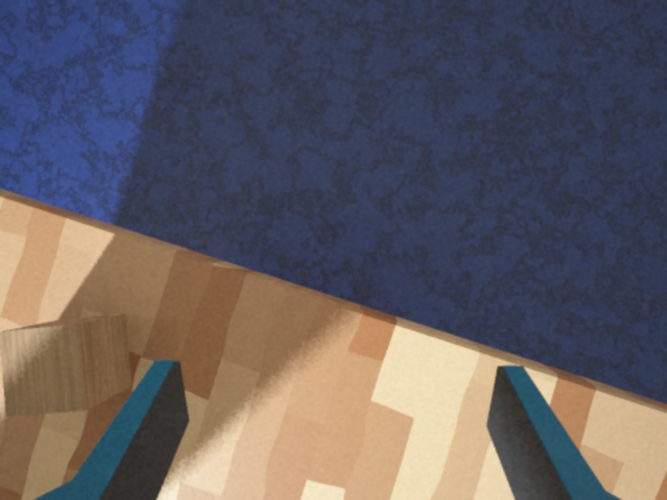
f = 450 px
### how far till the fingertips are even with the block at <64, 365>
about 0.089 meters

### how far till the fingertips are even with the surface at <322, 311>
about 0.132 meters

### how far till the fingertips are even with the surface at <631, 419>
about 0.100 meters

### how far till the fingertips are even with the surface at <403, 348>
about 0.121 meters

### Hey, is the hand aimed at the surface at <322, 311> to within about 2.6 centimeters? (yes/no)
no

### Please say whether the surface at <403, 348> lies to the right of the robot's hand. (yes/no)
yes

